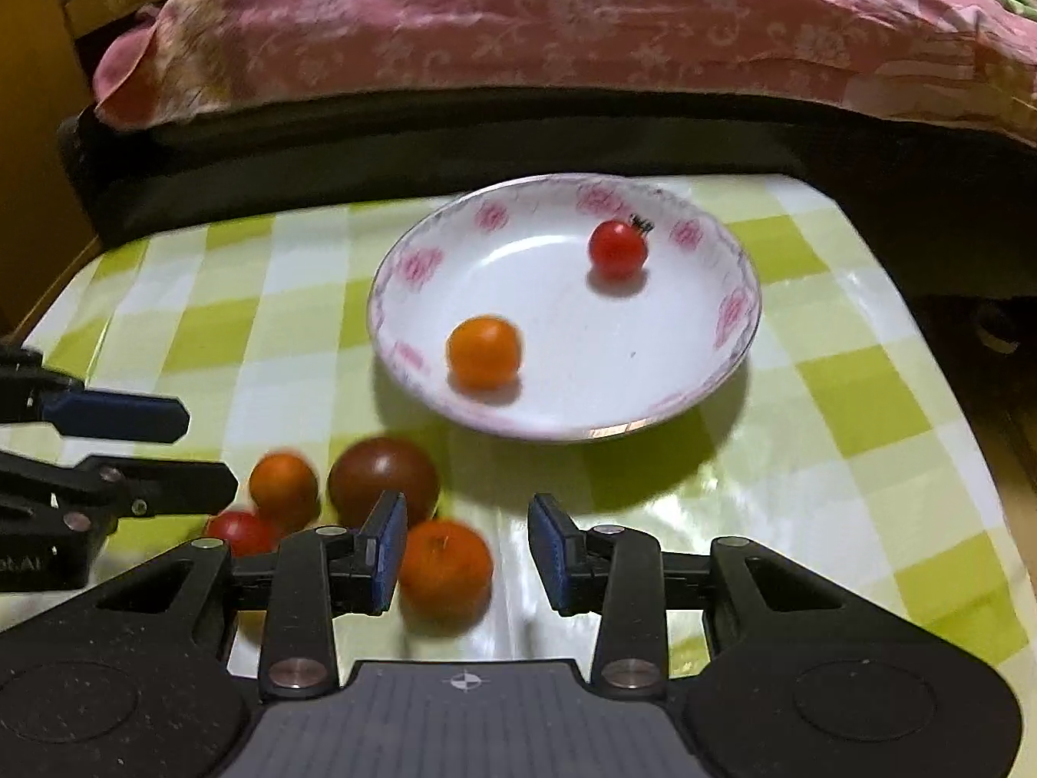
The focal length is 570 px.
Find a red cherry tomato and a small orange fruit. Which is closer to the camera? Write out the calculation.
Red cherry tomato: pixel (243, 534), depth ≈ 20.1 cm
Small orange fruit: pixel (485, 353), depth ≈ 24.2 cm
Compare the depths: 20.1 < 24.2
Closer: red cherry tomato
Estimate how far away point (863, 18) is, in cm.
25.6
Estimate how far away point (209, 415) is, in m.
0.274
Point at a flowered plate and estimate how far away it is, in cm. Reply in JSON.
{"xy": [734, 319], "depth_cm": 23.4}
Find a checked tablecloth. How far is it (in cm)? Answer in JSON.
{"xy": [850, 411], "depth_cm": 21.7}
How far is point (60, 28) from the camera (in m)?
0.603
